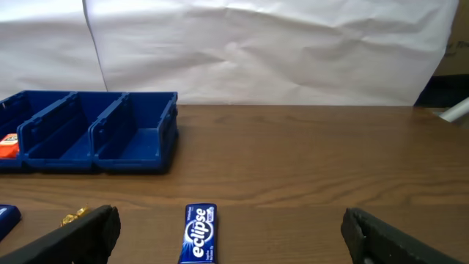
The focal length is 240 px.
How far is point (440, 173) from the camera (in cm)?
39.5
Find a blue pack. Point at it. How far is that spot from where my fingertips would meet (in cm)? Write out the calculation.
Where the fingertips would meet: at (233, 208), depth ≈ 9.9 cm
Blue pack: at (199, 245), depth ≈ 25.1 cm
Forward = object depth − fingertip depth = 25.1 − 9.9 = 15.2 cm
Right of the fingertips ≈ -3.5 cm
Down from the fingertips ≈ 8.6 cm
Straight-line distance = √(forward² + right² + down²) = √(15.2² + (-3.5)² + 8.6²) = 17.8 cm
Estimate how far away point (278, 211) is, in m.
0.32
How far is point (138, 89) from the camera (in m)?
0.60
